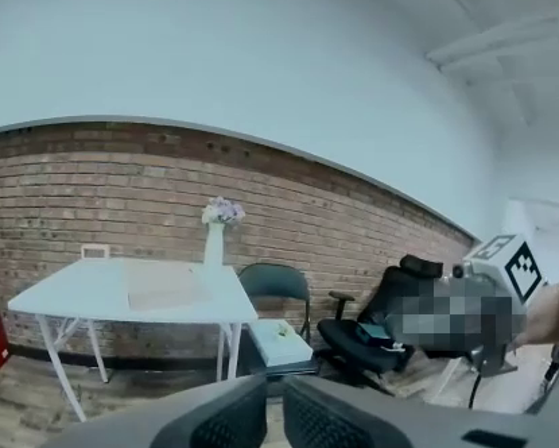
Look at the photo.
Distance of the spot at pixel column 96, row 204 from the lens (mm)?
886mm
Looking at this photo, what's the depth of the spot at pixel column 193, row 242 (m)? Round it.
1.07m
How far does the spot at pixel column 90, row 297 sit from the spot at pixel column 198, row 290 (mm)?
367mm
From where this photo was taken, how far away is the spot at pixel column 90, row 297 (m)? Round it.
0.48m
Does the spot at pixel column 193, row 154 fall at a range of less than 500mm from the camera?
no
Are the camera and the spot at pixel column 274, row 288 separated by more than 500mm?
yes
